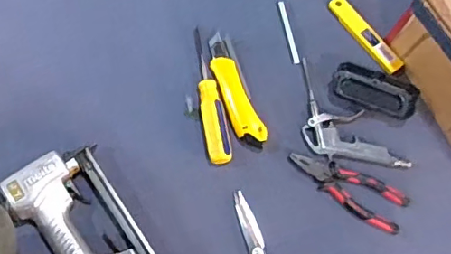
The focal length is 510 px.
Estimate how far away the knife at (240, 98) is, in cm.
70.4
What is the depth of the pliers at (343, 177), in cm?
66.4
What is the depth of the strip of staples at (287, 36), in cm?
74.8
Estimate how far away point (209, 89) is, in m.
0.689
